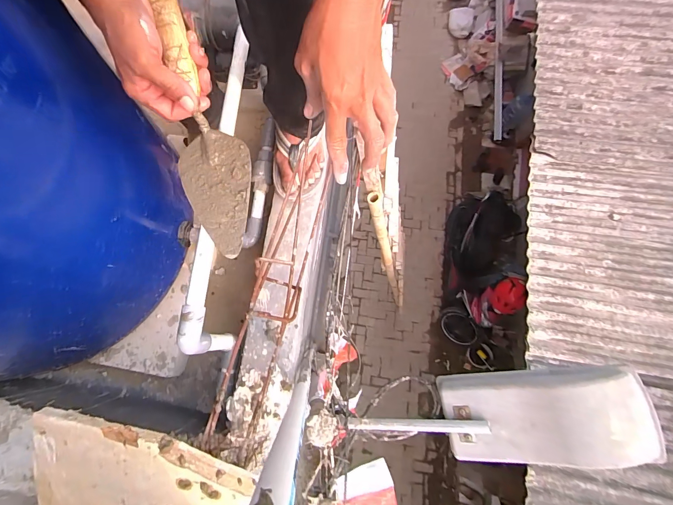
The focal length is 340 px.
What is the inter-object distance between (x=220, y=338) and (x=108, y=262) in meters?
0.233

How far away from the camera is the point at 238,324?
83.8 centimetres

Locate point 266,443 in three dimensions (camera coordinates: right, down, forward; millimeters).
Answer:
(-121, 321, 585)

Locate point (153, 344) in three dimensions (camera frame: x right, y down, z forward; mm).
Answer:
(-415, 206, 750)

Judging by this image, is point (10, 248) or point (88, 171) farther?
point (88, 171)

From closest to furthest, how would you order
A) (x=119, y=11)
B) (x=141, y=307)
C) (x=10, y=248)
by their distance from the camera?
(x=119, y=11)
(x=10, y=248)
(x=141, y=307)

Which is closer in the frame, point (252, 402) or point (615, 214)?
point (252, 402)

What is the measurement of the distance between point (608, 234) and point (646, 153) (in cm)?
41.7

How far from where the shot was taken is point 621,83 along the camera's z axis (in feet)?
5.577

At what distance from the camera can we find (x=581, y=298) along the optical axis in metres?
1.509

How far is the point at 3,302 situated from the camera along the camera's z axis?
0.382 metres

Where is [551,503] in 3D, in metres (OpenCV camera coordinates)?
(0.747, 0.880, 1.304)

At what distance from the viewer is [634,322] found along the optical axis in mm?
1448

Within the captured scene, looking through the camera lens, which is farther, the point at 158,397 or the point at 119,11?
the point at 158,397

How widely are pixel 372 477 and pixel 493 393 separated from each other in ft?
1.751

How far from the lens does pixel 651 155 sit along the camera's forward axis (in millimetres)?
1628

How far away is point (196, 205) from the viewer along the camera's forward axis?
0.414m

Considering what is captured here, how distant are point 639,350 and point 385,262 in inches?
45.63

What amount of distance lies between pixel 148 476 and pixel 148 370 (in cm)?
37.9

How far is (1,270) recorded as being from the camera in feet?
1.217

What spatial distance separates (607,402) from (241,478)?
549 millimetres

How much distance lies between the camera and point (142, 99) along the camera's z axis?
13.83 inches

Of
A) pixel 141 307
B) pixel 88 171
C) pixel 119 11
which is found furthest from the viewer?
pixel 141 307
